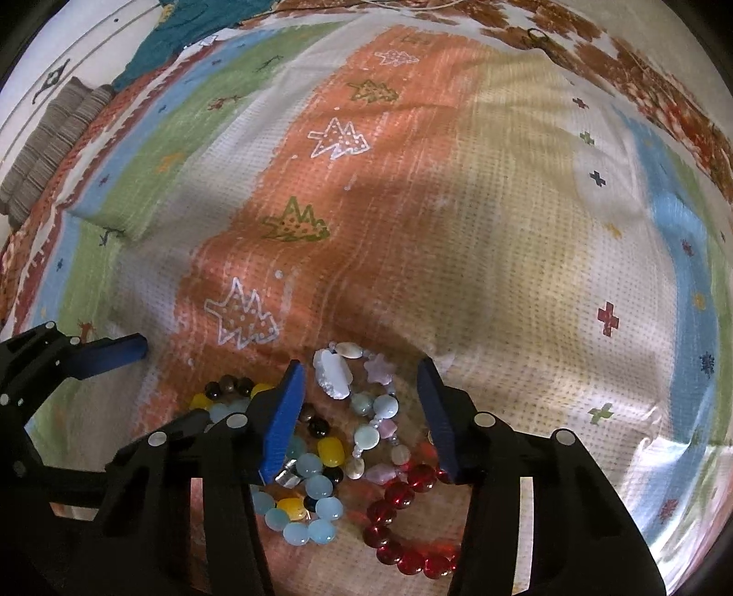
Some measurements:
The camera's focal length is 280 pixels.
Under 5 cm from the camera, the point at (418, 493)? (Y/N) N
